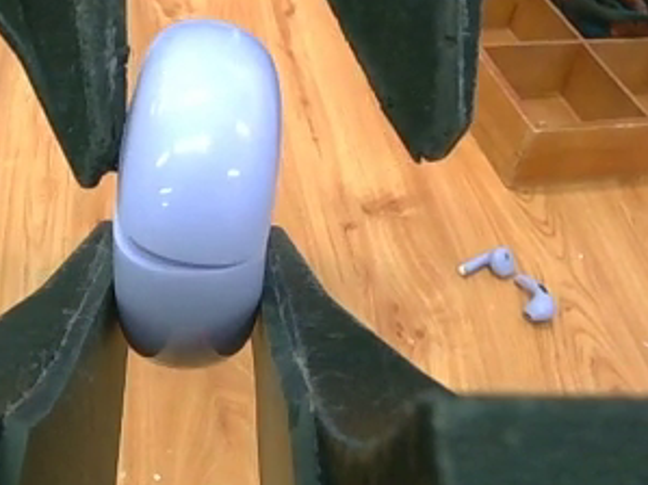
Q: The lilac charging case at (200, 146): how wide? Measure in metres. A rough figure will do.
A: 0.02 m
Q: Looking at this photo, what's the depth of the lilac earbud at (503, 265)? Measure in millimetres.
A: 476 mm
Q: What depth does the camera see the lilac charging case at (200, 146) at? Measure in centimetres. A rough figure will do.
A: 11 cm
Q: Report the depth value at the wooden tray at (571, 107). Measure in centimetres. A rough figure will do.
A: 60 cm
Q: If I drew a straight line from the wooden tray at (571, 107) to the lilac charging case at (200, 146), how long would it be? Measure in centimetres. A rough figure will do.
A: 55 cm
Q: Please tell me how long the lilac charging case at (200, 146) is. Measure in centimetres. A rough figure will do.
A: 5 cm
